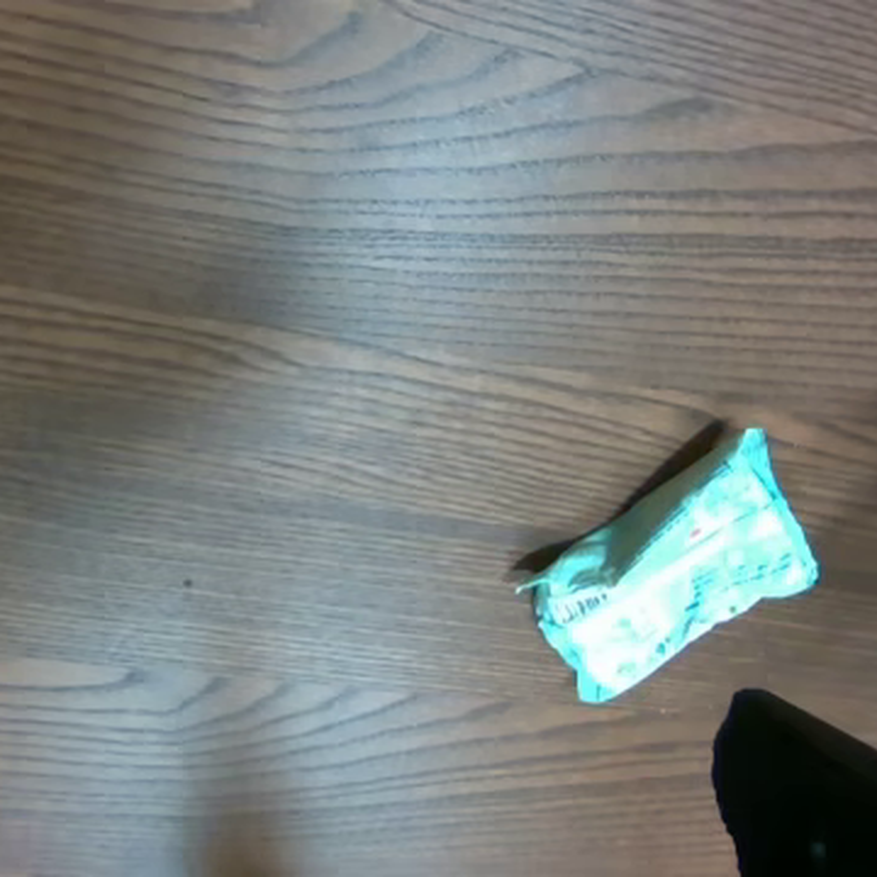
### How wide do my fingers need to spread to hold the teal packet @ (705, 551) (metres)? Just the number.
0.065

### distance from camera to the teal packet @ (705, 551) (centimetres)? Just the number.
34.1

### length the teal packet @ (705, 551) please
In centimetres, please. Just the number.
11.7

